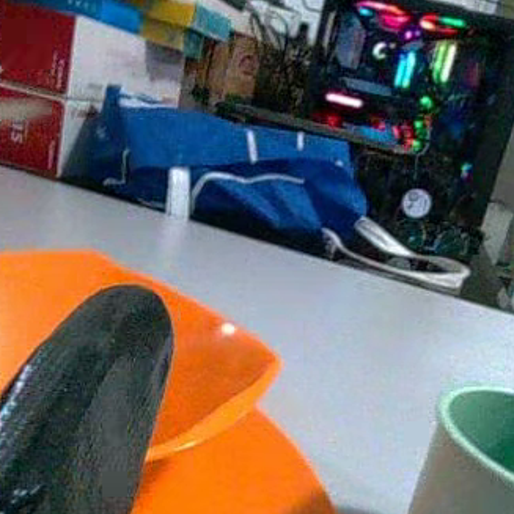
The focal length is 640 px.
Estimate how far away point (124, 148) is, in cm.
78.8
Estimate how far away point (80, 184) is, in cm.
82.8
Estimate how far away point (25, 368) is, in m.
0.069
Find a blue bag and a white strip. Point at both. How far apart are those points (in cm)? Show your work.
Blue bag: pixel (269, 184), depth ≈ 77.1 cm
White strip: pixel (211, 176), depth ≈ 74.7 cm
Gap in the image plane ≈ 6.7 cm
Depth gap = 77.1 - 74.7 = 2.4 cm
Total distance = sqrt(gap in the image plane^2 + depth gap^2) = sqrt(6.7^2 + 2.4^2) = 7.1 cm
